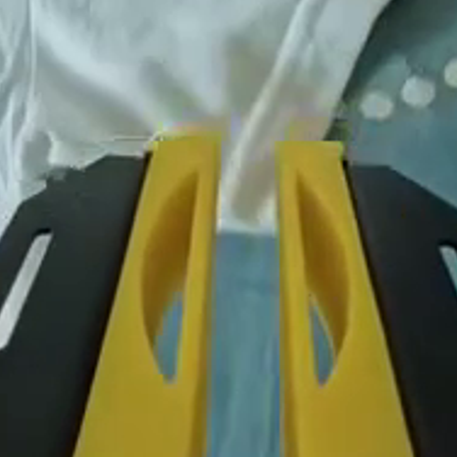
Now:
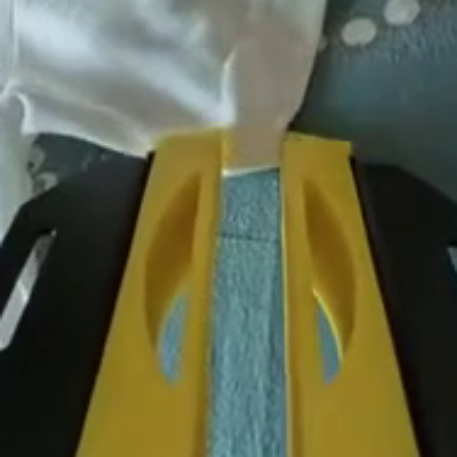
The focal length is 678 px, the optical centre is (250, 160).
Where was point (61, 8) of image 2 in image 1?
[79, 20]
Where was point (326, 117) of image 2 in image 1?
hidden
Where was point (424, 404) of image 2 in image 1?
on the gripper
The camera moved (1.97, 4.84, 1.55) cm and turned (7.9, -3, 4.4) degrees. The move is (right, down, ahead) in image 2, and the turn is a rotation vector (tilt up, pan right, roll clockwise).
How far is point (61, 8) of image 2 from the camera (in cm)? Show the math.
In image 1: (79, 20)
Lens distortion: too large to triangulate
Estimated depth ≈ 27.0 cm
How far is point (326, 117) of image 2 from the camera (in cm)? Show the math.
In image 1: hidden, so can't triangulate
Estimated depth ≈ 20.1 cm
